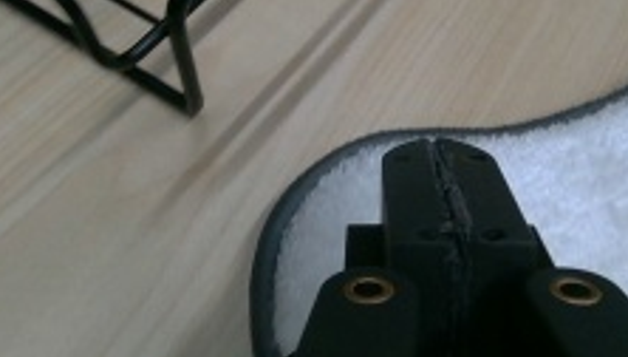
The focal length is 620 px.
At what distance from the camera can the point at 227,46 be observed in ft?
0.576

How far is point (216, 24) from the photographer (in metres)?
0.179

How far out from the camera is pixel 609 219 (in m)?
0.146

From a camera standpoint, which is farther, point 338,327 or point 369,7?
point 369,7

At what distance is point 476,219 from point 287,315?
0.054 metres

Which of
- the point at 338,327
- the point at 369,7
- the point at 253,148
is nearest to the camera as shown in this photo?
the point at 338,327

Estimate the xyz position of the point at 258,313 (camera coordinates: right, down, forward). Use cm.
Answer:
(-1.1, 2.9, 13.5)

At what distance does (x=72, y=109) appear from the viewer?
0.164 metres

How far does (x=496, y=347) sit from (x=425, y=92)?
0.343ft

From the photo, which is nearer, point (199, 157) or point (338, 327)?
point (338, 327)

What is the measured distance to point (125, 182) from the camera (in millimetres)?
154

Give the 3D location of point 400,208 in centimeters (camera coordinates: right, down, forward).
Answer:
(1.2, 0.4, 8.7)

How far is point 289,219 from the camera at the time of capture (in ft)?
0.467

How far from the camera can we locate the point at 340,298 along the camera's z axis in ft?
0.231

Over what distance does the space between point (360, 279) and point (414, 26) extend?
0.412 feet

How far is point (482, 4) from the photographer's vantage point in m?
0.189

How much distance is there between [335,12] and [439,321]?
126 mm

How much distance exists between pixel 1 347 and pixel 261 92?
0.275ft

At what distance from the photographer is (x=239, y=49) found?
175mm

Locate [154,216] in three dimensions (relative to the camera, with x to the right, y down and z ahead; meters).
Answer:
(-0.037, 0.009, 0.151)

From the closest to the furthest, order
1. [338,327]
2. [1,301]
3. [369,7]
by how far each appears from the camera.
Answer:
[338,327] → [1,301] → [369,7]

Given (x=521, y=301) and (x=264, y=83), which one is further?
(x=264, y=83)

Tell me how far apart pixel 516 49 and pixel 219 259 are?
107 millimetres
